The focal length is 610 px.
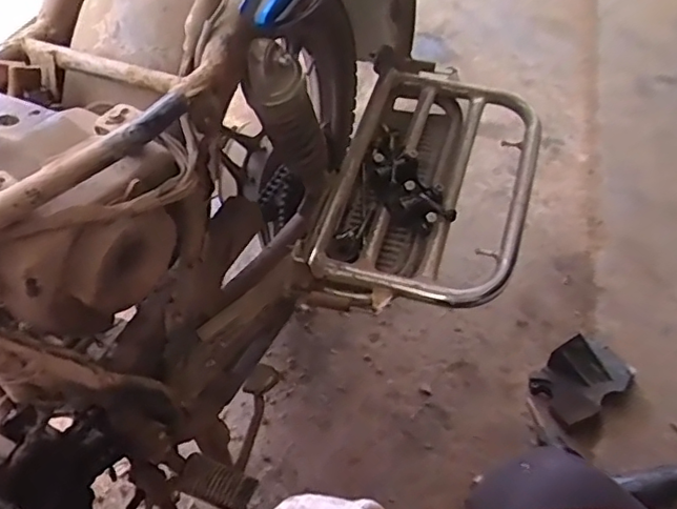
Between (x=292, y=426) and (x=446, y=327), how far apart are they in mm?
362

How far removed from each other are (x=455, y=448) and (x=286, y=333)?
14.44 inches

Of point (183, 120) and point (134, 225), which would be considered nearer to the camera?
point (134, 225)

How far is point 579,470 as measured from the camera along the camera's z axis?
0.504m

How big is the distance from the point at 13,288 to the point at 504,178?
0.837 metres

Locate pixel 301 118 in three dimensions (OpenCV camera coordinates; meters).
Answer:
(-0.042, -0.151, 0.679)

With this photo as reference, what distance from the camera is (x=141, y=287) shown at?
0.560 meters

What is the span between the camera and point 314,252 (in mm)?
707

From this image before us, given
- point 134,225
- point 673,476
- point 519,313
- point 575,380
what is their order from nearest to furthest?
point 134,225
point 673,476
point 575,380
point 519,313

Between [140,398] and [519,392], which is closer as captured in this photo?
[140,398]

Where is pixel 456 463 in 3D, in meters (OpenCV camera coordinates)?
(0.200, 0.353, 1.032)

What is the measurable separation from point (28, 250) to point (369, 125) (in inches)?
18.16

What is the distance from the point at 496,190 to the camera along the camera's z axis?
113.5 cm

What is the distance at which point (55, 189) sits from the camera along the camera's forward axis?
0.455 metres

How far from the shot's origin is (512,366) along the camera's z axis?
3.889 ft

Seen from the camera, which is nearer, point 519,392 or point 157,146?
point 157,146

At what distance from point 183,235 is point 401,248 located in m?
0.253

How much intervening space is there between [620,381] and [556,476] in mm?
684

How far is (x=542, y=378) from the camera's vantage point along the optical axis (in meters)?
1.131

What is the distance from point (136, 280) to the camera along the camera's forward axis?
1.794ft

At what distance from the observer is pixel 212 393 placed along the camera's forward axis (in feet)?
2.434

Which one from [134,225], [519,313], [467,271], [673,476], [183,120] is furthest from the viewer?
[467,271]

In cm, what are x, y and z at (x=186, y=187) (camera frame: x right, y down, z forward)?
(-13.4, -5.9, 53.8)
